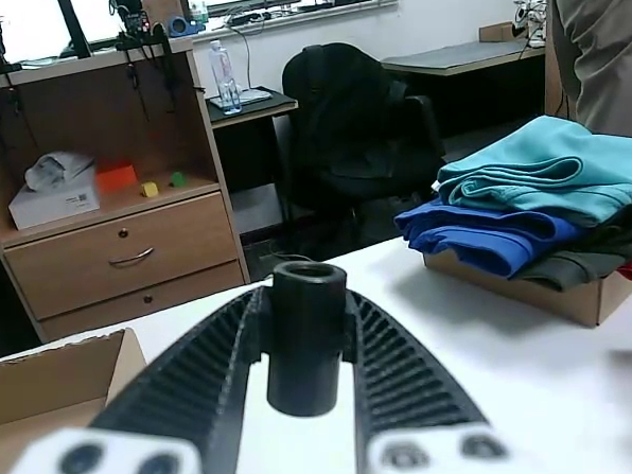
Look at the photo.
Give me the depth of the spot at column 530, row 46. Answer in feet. About 4.7 ft.
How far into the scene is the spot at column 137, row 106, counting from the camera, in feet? About 3.5 ft.
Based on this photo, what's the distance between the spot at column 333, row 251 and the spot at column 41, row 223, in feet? About 2.7 ft.
